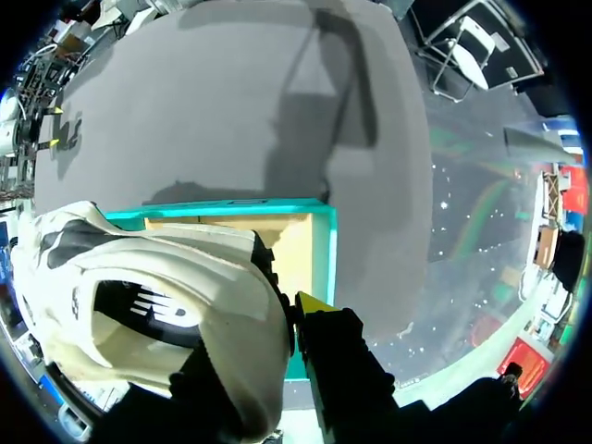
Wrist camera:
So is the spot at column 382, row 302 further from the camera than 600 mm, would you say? No.
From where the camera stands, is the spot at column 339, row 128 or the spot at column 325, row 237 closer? spot at column 325, row 237
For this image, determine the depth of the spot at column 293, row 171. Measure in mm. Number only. 343
